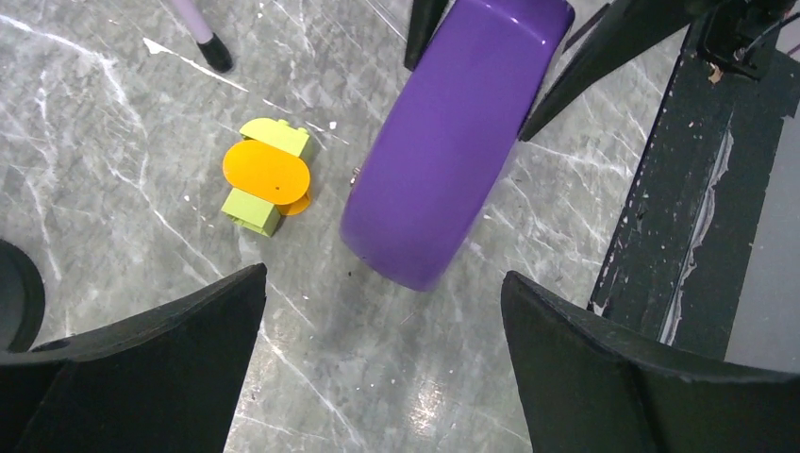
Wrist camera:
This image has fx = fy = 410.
From this vantage point, how far off is the orange-and-yellow-green block near x=265, y=169 (mm)? Answer: about 292 mm
Give me the width of the orange-and-yellow-green block near x=265, y=169, please. [mm] Answer: about 59 mm
